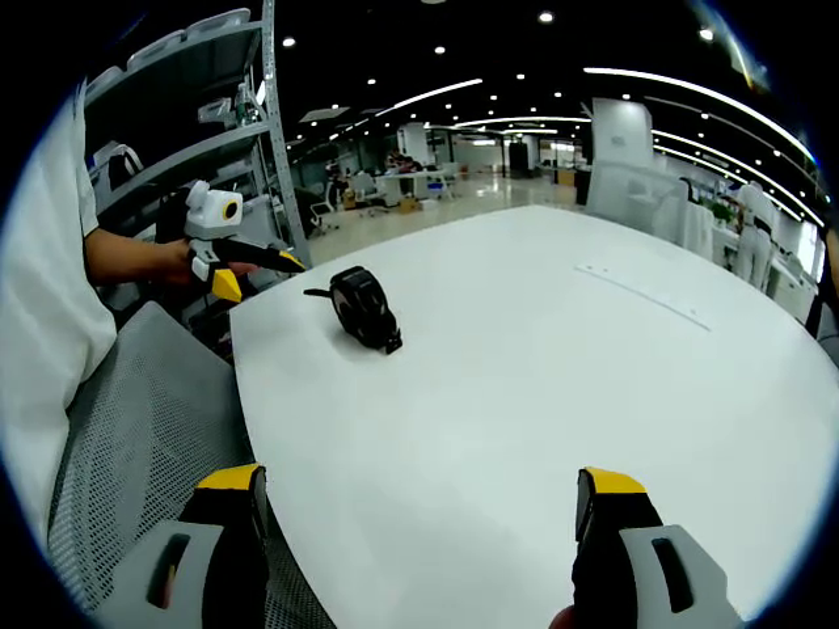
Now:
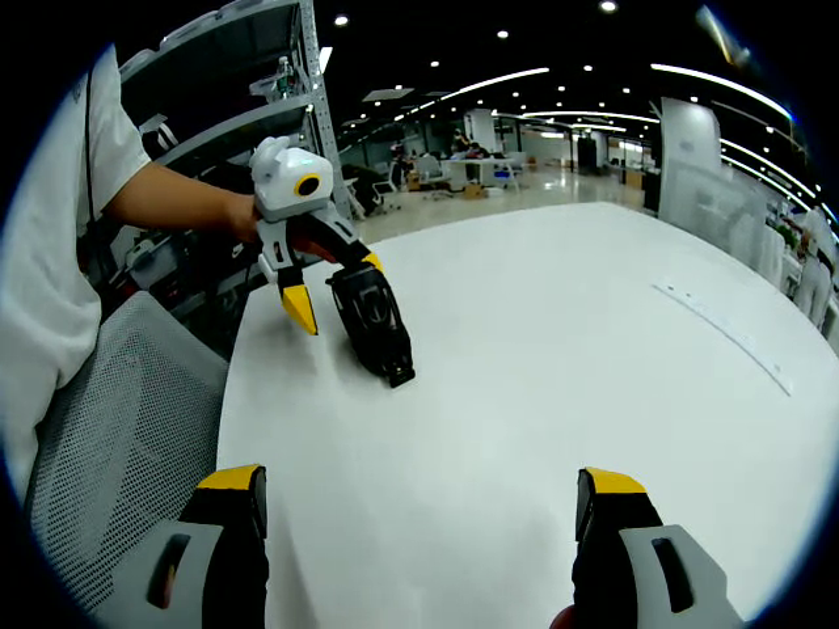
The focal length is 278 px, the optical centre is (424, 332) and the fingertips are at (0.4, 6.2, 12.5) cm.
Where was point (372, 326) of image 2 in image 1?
[371, 309]
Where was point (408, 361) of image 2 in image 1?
[396, 334]
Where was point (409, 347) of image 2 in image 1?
[396, 325]
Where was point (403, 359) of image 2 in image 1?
[392, 333]
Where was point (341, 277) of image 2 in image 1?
[340, 278]
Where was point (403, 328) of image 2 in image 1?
[389, 312]
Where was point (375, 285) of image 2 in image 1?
[369, 280]
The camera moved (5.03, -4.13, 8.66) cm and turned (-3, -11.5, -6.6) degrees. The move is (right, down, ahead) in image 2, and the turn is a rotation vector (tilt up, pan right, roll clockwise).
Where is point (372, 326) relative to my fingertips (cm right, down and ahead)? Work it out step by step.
In image 1: (371, 309)
Lens distortion: small
Corrected for the turn = (371, 309) rotated by (3, 11.5, 6.6) degrees = (431, 292)
Parallax in x = 431 - 372 = 59 px
Pixels from centre = 431 - 424 = 7 px
Depth = (focal length * move right - pixels from centre * move ahead) / parallax = (278 * 5.03 - 7 * 8.66) / 59 = (1398.34 - 60.62) / 59 = 1337.72 / 59 = 22.7 cm
Right of the camera = (x - centre x) * depth / focal length = (372 - 424) * 22.7 / 278 = -4.2 cm
Down from the camera = (y - centre y) * depth / focal length = (326 - 332) * 22.7 / 278 = -0.5 cm
Offset = (right, down, depth) - fingertips = (-4.2, -0.5, 22.7) - (0.4, 6.2, 12.5) = (-4.6, -6.7, 10.2) cm
Between the fingers? no
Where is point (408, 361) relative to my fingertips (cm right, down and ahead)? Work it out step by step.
In image 1: (396, 334)
Lens distortion: small
Corrected for the turn = (396, 334) rotated by (3, 11.5, 6.6) degrees = (453, 319)
Parallax in x = 453 - 408 = 45 px
Pixels from centre = 453 - 424 = 29 px
Depth = (focal length * move right - pixels from centre * move ahead) / parallax = (278 * 5.03 - 29 * 8.66) / 45 = (1398.34 - 251.14) / 45 = 1147.2 / 45 = 25.5 cm
Right of the camera = (x - centre x) * depth / focal length = (408 - 424) * 25.5 / 278 = -1.5 cm
Down from the camera = (y - centre y) * depth / focal length = (361 - 332) * 25.5 / 278 = 2.7 cm
Offset = (right, down, depth) - fingertips = (-1.5, 2.7, 25.5) - (0.4, 6.2, 12.5) = (-1.9, -3.5, 13.0) cm
Between the fingers? no
